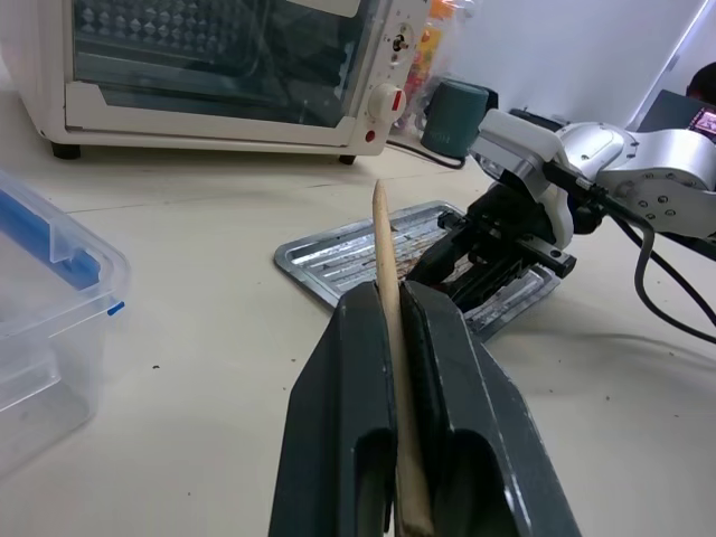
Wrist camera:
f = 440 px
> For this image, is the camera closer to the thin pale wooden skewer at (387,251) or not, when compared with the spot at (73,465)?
yes
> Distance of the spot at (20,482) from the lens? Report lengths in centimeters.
14.3 cm.
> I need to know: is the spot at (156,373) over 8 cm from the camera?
yes
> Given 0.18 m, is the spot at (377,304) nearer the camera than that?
yes
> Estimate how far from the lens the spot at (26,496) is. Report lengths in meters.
Its depth is about 0.140 m.
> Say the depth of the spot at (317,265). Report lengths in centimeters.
About 30.3 cm.
